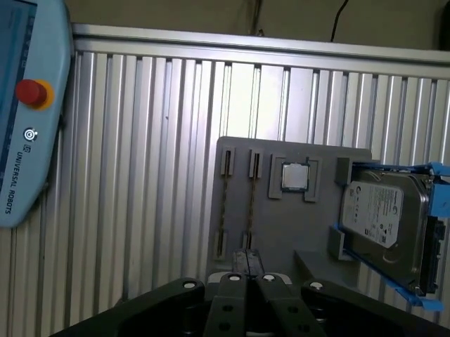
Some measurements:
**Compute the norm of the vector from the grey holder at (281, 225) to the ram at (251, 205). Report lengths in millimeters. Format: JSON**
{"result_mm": 49}

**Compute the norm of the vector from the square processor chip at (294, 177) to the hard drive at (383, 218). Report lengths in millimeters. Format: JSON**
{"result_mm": 114}

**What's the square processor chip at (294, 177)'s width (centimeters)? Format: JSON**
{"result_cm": 3.3}

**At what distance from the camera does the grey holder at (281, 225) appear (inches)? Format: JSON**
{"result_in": 14.6}

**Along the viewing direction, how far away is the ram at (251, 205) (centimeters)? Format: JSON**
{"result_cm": 36.5}

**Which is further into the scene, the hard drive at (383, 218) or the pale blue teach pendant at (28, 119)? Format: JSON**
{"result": "pale blue teach pendant"}

